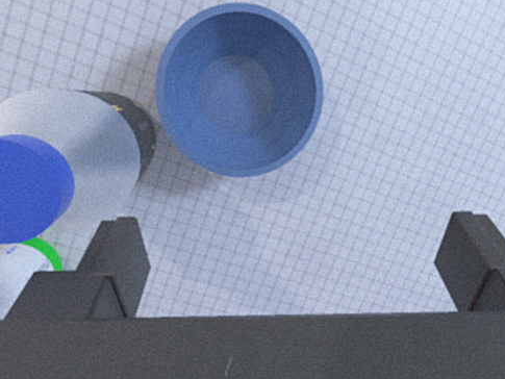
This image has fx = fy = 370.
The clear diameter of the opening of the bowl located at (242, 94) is 9 centimetres.
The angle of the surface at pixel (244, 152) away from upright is 33 degrees.
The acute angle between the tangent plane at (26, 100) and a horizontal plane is 62 degrees.
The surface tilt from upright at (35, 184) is 90 degrees.
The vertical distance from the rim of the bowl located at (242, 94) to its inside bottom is 3 centimetres.
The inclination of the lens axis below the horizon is 74 degrees.
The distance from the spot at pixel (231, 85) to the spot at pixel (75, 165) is 14 centimetres.
